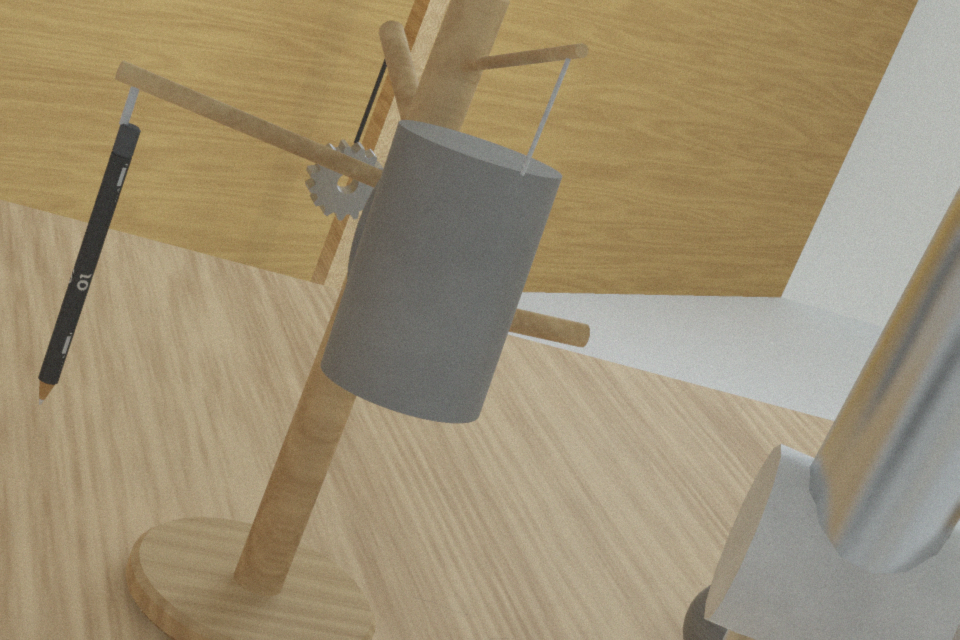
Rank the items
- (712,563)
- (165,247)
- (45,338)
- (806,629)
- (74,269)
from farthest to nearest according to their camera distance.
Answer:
(165,247) → (712,563) → (45,338) → (74,269) → (806,629)

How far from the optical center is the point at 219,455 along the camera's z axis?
91.5cm

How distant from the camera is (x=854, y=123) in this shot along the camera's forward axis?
5.84 metres

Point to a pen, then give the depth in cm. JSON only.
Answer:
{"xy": [88, 257], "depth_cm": 68.2}

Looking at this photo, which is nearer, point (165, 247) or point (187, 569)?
point (187, 569)

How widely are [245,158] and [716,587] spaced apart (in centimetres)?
325.9

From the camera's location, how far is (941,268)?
578mm

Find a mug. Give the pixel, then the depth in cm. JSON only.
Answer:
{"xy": [437, 272], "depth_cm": 61.7}

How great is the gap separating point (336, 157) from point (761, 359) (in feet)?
15.05

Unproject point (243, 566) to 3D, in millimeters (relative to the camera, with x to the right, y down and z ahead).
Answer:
(-106, 111, 763)

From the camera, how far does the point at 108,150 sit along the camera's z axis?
3536mm

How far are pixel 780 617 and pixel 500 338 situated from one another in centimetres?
14.7

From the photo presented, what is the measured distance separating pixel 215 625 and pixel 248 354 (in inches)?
14.13

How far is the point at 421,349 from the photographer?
623 millimetres

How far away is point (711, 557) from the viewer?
1.04m

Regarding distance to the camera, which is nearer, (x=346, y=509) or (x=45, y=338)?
(x=346, y=509)

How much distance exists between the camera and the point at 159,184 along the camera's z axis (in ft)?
12.08

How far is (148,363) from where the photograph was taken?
993mm

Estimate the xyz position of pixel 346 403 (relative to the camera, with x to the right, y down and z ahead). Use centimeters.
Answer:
(-5.8, 3.6, 73.7)
